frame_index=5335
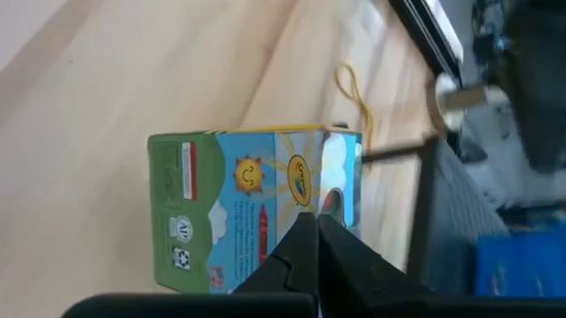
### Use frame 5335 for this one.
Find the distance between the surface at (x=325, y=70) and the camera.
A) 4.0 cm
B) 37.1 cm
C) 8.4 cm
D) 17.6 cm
B) 37.1 cm

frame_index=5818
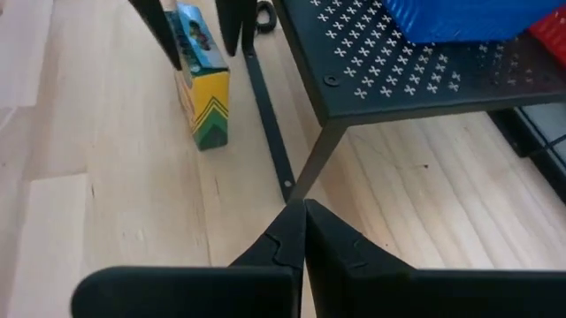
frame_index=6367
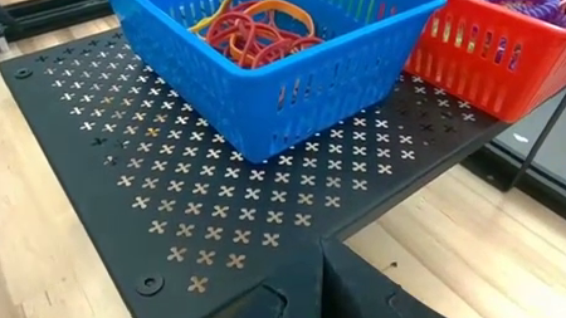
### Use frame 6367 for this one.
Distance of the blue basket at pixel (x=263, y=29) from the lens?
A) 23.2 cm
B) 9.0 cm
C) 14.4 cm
A) 23.2 cm

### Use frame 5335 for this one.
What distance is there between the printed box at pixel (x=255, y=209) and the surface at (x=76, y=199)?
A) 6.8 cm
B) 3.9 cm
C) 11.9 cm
C) 11.9 cm

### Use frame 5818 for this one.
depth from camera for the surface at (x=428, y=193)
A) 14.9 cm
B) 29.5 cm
B) 29.5 cm

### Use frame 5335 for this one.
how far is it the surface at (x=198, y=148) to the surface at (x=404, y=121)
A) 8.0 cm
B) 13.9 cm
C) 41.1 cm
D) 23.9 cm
C) 41.1 cm

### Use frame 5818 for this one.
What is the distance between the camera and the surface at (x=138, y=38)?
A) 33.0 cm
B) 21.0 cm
A) 33.0 cm

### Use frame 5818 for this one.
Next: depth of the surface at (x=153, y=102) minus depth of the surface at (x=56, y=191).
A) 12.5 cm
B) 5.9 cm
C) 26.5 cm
B) 5.9 cm

